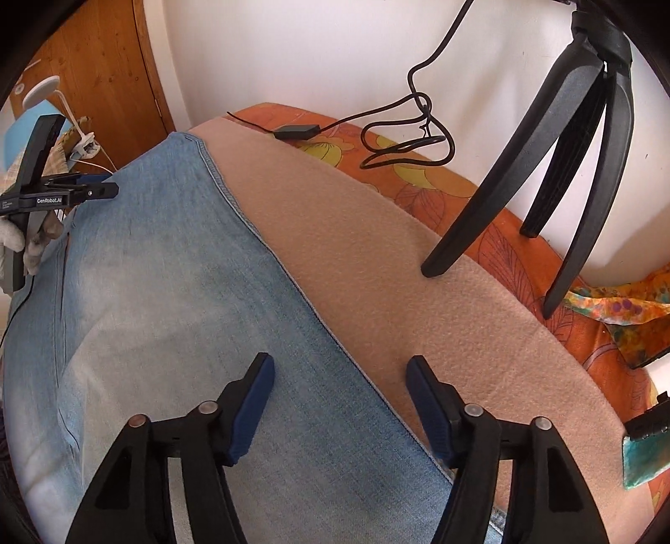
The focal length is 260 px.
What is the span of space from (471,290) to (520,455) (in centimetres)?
10.5

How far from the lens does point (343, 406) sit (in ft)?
0.373

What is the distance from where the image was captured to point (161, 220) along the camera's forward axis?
20.0cm

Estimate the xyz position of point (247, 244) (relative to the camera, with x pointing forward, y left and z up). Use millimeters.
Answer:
(171, 63, 33)

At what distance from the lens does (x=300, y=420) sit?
0.111 m

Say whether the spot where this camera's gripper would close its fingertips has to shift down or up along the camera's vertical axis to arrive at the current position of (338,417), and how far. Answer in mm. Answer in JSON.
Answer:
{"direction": "down", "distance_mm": 23}

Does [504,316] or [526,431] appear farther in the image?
[504,316]

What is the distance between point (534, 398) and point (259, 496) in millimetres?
153

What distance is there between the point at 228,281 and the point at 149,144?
161.0 cm

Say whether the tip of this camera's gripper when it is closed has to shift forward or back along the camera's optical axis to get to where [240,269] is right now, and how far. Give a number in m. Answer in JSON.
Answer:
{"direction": "forward", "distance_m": 0.030}

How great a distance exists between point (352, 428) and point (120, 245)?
267mm

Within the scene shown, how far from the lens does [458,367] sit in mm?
120

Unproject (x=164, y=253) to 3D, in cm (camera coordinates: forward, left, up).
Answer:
(17.5, 14.2, 3.0)

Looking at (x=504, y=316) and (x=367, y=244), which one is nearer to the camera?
(x=504, y=316)

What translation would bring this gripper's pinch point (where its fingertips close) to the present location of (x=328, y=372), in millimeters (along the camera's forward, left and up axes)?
(-6, 6, -3)

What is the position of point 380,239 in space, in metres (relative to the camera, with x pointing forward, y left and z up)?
(0.166, -0.028, 0.034)

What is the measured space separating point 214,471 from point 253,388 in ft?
0.140

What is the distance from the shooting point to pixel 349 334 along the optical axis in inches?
5.25

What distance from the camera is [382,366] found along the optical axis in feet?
0.405

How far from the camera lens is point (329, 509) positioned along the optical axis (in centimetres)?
8.6

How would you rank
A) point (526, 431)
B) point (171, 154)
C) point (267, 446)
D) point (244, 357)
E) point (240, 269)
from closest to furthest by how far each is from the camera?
1. point (526, 431)
2. point (267, 446)
3. point (244, 357)
4. point (240, 269)
5. point (171, 154)

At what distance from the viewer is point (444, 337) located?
129 millimetres

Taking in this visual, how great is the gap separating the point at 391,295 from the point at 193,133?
1.446 ft

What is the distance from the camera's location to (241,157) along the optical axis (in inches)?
9.75

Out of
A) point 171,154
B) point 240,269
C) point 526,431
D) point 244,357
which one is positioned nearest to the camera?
point 526,431

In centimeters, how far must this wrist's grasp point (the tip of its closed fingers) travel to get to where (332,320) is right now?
2.3

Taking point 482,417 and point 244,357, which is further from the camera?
point 244,357
